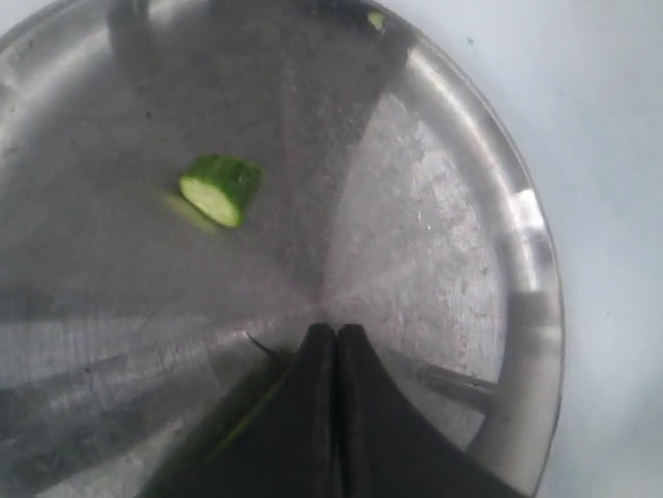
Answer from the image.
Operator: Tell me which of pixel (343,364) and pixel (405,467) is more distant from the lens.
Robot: pixel (343,364)
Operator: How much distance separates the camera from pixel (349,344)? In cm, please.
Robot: 10.3cm
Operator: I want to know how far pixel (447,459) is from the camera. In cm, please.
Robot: 6.7cm
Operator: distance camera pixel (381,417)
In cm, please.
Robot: 7.8cm
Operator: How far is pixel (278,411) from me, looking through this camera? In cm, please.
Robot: 8.0cm
